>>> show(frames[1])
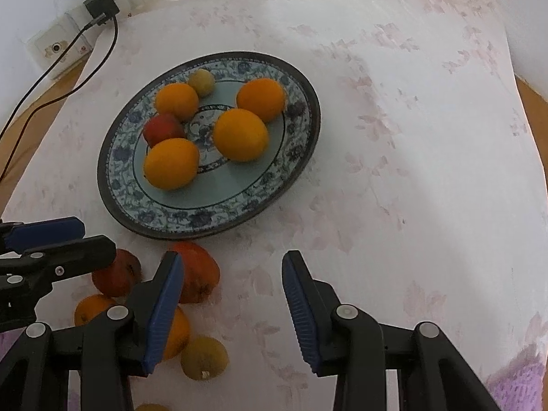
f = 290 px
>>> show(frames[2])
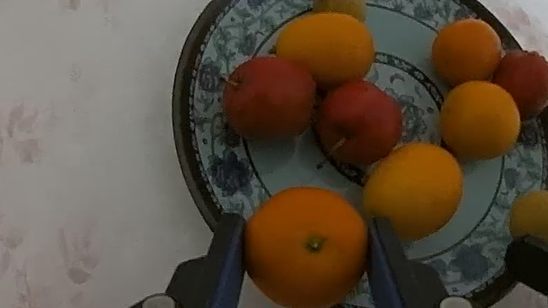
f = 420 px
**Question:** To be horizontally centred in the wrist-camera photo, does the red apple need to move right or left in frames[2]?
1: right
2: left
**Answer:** 2

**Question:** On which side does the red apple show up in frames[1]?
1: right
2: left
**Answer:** 2

